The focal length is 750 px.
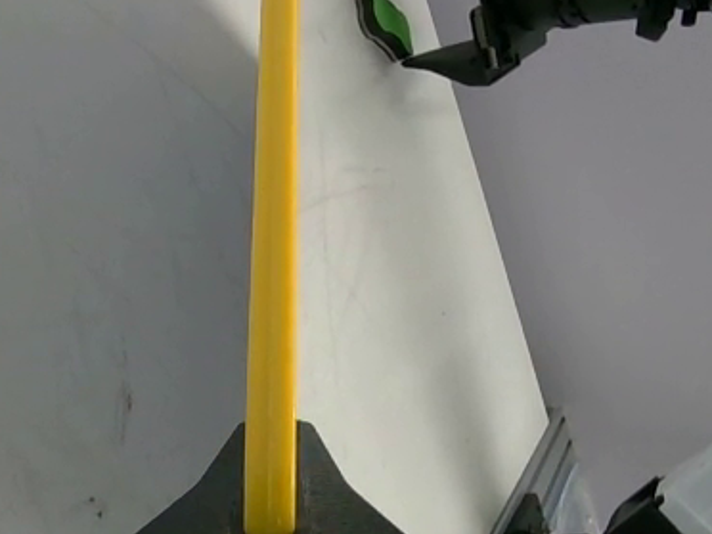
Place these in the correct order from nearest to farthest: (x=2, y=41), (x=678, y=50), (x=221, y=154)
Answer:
1. (x=2, y=41)
2. (x=221, y=154)
3. (x=678, y=50)

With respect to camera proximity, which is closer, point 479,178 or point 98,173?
point 98,173

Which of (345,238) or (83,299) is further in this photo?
(345,238)

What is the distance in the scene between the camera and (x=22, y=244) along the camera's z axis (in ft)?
0.901

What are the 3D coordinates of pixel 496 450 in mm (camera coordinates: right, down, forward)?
(129, 170, 692)

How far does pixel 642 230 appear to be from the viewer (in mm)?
852

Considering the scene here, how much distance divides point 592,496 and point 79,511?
785 millimetres

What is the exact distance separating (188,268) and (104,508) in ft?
0.408

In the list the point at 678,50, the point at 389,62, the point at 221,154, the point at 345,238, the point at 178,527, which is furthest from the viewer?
the point at 678,50

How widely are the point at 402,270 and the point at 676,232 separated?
39.4 cm

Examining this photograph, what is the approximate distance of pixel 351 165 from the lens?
1.818 ft

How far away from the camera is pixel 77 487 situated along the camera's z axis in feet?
0.872

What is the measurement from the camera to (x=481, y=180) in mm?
905

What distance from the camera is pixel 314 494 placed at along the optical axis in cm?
10.1

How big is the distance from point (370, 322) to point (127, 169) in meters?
0.227

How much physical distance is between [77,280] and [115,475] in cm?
8.0

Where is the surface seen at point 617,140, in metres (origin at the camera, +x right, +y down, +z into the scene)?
(0.276, -0.132, 0.847)

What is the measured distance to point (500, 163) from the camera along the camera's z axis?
89.5 cm

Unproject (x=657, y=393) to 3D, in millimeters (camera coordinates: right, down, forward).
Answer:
(340, 145, 873)

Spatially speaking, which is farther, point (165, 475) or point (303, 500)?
point (165, 475)

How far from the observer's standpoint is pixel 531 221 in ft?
2.926

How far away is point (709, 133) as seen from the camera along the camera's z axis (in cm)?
81.5

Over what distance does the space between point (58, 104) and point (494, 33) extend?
15.54 inches
